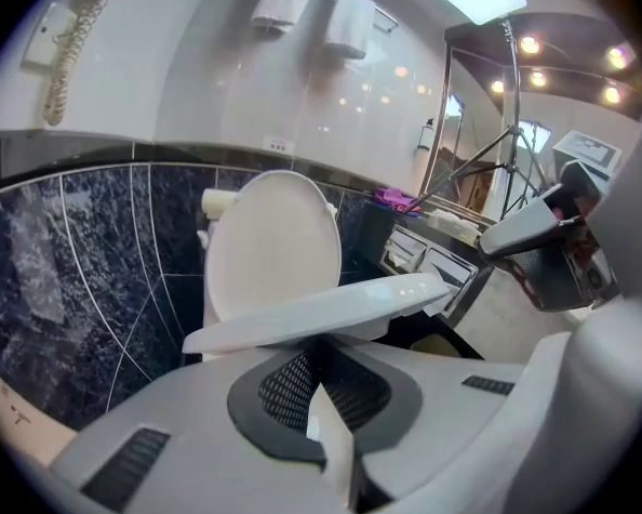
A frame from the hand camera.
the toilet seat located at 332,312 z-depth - 8.5 centimeters
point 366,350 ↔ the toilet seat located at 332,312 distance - 2.9 centimeters
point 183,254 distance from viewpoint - 49.5 centimeters
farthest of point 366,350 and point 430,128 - point 430,128
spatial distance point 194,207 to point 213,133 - 24.0 centimeters
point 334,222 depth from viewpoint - 43.0 centimeters
